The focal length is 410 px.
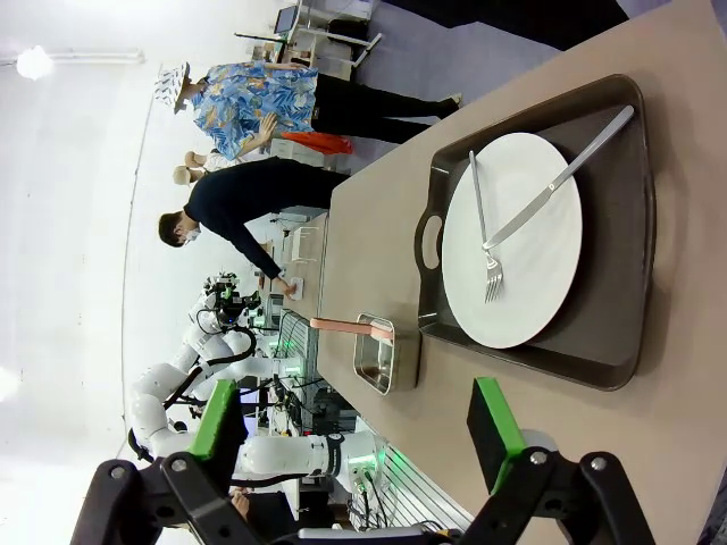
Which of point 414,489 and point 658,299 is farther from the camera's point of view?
point 414,489

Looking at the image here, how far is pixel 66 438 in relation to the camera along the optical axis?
3809 mm

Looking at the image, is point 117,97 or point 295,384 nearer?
point 295,384

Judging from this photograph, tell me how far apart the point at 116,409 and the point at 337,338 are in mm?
4351

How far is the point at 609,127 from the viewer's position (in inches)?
12.69

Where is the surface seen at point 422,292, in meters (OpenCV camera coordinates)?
(0.091, 0.018, 0.647)

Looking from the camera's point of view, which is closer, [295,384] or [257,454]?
[257,454]

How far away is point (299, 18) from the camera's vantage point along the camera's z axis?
10.765 ft

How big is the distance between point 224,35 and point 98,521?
200.07 inches

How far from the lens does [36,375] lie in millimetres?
3696

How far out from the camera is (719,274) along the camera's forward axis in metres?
0.236

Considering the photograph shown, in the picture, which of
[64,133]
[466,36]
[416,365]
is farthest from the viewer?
[64,133]

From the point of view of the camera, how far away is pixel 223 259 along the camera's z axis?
4.591m

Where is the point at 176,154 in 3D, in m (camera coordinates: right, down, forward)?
(-2.211, -1.483, 4.353)

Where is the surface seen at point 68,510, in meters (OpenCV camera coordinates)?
(-3.782, 2.933, 3.675)

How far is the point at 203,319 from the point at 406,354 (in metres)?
0.845

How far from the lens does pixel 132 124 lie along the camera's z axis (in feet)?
13.520

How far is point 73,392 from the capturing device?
3.888 m

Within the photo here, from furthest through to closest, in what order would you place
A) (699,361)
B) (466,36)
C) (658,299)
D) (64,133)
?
(64,133), (466,36), (658,299), (699,361)

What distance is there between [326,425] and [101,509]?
2401mm

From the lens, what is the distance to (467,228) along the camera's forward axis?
0.554m

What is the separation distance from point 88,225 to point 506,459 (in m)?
5.084

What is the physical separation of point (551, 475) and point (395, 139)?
7.658ft
